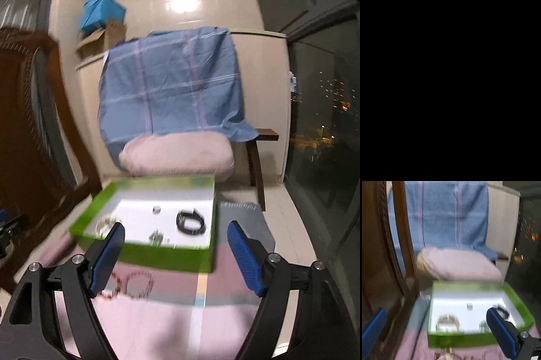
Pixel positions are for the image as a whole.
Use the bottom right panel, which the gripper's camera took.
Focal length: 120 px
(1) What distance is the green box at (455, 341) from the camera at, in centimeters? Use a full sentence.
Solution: The green box at (455, 341) has a depth from the camera of 23.4 centimeters.
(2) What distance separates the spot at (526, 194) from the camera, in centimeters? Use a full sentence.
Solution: The depth of the spot at (526, 194) is 86.3 centimeters.
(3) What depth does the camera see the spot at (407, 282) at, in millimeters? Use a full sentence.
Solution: From the lens, the spot at (407, 282) is about 329 millimeters away.
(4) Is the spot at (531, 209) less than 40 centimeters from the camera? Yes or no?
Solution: No.
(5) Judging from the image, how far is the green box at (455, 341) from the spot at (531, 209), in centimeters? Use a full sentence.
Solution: The spot at (531, 209) lies at a distance from the green box at (455, 341) of about 126.7 centimeters.
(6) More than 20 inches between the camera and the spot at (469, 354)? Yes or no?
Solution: No.
